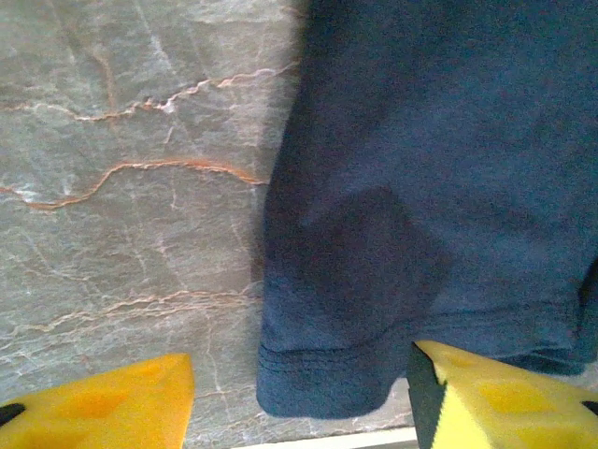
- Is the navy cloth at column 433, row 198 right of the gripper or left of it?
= right
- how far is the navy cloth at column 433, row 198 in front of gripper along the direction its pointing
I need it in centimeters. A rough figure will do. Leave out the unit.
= 5
